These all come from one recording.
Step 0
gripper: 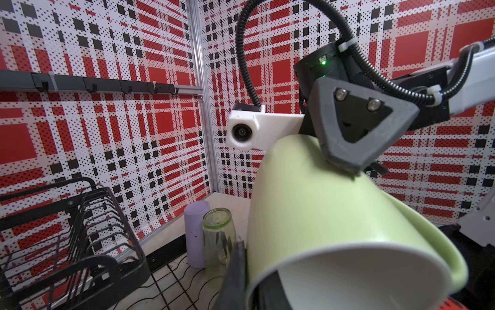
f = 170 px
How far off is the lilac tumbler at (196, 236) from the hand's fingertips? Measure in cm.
36.5

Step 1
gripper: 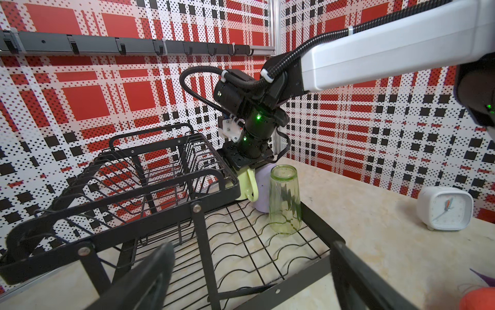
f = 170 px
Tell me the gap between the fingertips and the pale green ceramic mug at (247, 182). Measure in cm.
30.3

